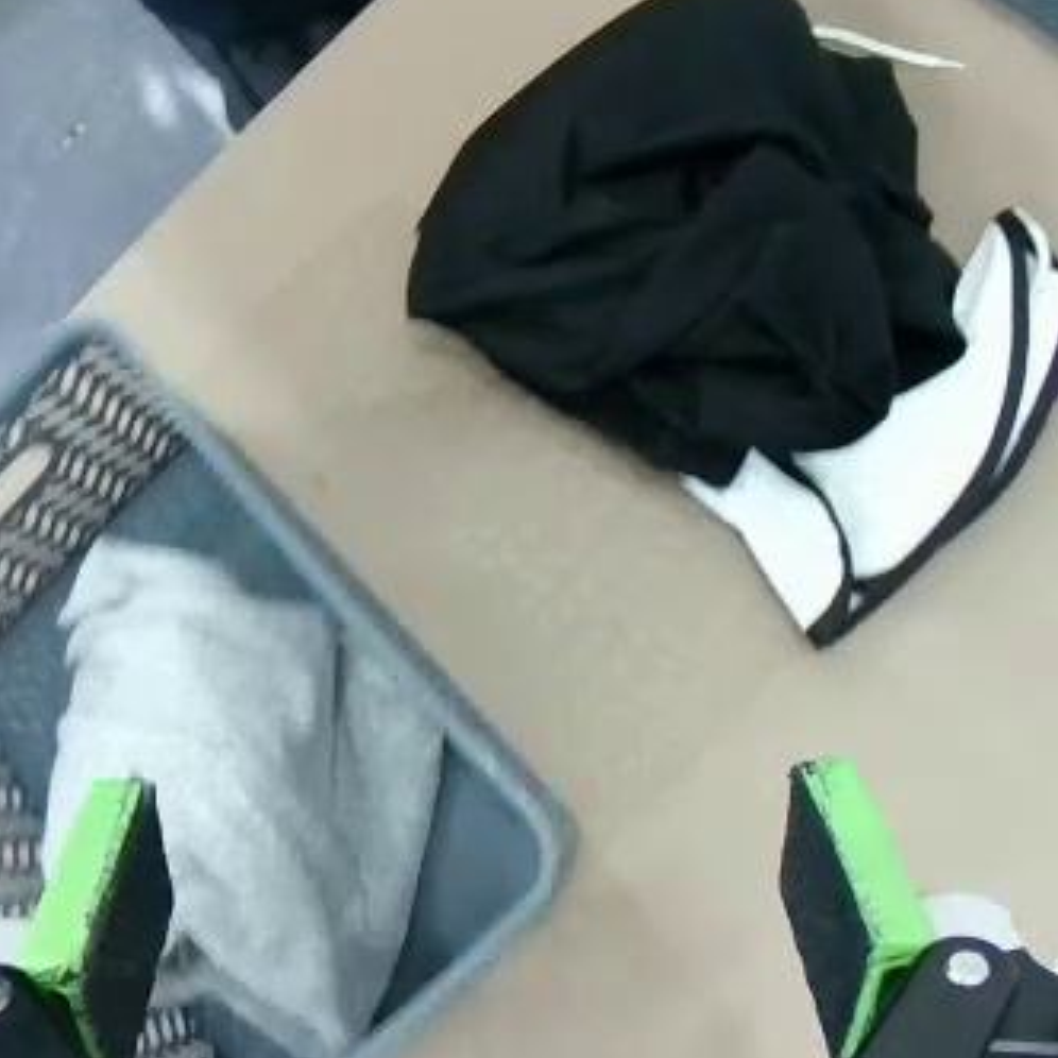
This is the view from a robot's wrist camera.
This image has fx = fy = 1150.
Looking at the black garment seen at <680, 237>, how wide is it?
Answer:
~22.5cm.
